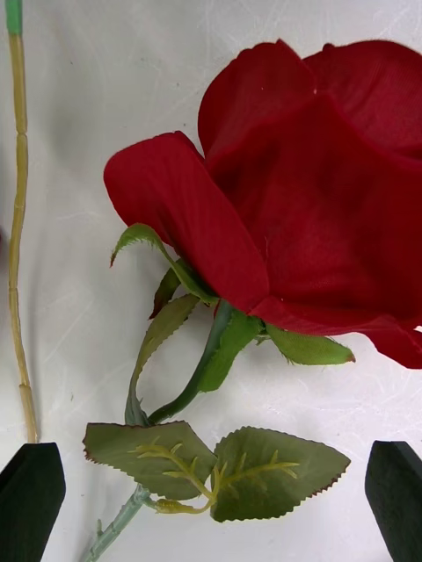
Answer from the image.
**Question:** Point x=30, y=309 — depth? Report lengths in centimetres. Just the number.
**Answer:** 13.6

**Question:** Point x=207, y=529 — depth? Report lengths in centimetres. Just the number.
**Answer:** 17.0

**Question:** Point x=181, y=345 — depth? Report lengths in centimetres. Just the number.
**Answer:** 14.0

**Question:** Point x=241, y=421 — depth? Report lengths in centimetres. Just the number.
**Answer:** 15.1

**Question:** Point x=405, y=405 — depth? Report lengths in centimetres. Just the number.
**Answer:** 14.8

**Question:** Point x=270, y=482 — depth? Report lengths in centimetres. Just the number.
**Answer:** 11.4

